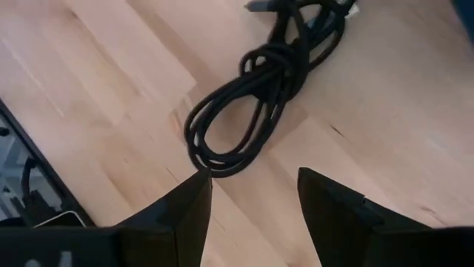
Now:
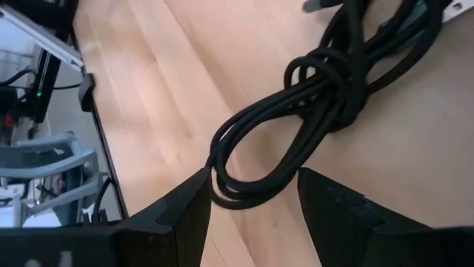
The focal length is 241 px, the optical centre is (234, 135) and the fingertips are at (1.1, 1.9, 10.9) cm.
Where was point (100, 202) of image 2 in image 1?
[28, 185]
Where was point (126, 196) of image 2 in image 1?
[61, 171]
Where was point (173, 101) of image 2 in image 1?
[111, 59]
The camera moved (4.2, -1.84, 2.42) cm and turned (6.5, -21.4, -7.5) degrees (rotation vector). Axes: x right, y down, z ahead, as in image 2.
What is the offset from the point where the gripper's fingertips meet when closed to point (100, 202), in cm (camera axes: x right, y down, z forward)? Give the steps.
Match in image 1: (28, 185)
Lens distortion: small
Corrected for the turn = (28, 185) rotated by (-6.5, 21.4, 7.5) degrees = (143, 184)
Shift in x = 143 - 100 = 43 px
Pixels from centre = 143 - 234 = -91 px
Depth = (focal length * move right - pixels from centre * move ahead) / shift = (241 * 4.2 - (-91) * 2.42) / 43 = (1012.2 - (-220.22)) / 43 = 1232.42 / 43 = 28.7 cm
Right of the camera ≈ -16.2 cm
Down from the camera ≈ 8.1 cm
Offset = (right, down, depth) - fingertips = (-16.2, 8.1, 28.7) - (1.1, 1.9, 10.9) = (-17.3, 6.2, 17.8) cm
Between the fingers? no
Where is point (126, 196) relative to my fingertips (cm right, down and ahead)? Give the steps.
Match in image 1: (61, 171)
Lens distortion: small
Corrected for the turn = (61, 171) rotated by (-6.5, 21.4, 7.5) degrees = (167, 177)
Shift in x = 167 - 126 = 41 px
Pixels from centre = 167 - 234 = -67 px
Depth = (focal length * move right - pixels from centre * move ahead) / shift = (241 * 4.2 - (-67) * 2.42) / 41 = (1012.2 - (-162.14)) / 41 = 1174.34 / 41 = 28.6 cm
Right of the camera ≈ -12.9 cm
Down from the camera ≈ 7.3 cm
Offset = (right, down, depth) - fingertips = (-12.9, 7.3, 28.6) - (1.1, 1.9, 10.9) = (-14.0, 5.4, 17.7) cm
Between the fingers? no
